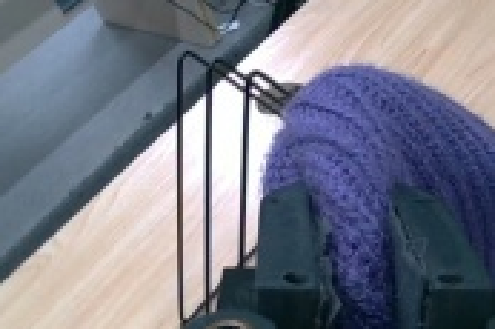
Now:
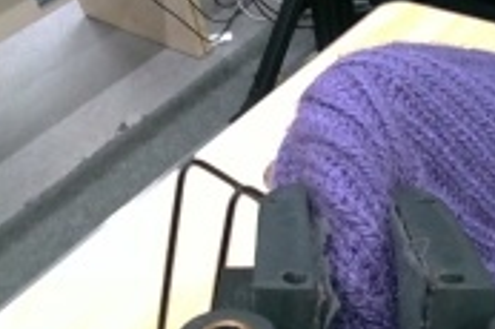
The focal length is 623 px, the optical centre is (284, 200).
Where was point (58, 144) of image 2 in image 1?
[92, 138]
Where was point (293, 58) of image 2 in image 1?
hidden
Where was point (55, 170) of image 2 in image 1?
[92, 160]
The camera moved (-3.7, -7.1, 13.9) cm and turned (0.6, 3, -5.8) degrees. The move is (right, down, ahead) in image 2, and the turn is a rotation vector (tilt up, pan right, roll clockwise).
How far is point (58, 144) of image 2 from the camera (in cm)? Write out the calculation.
Same point in image 1: (92, 138)
Lens distortion: small
With the camera's turn undone = (92, 138) rotated by (-0.6, -3, 5.8) degrees = (63, 122)
Parallax in y = 122 - 144 = -22 px
Pixels from centre = 122 - 200 = -78 px
Depth = (focal length * move down - pixels from centre * move ahead) / parallax = (623 * (-7.1) - (-78) * 13.9) / (-22) = (-4423.3 - (-1084.2)) / (-22) = -3339.1 / (-22) = 151.8 cm
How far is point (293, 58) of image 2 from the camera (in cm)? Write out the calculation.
Same point in image 1: hidden, so can't triangulate
Depth: about 175.3 cm
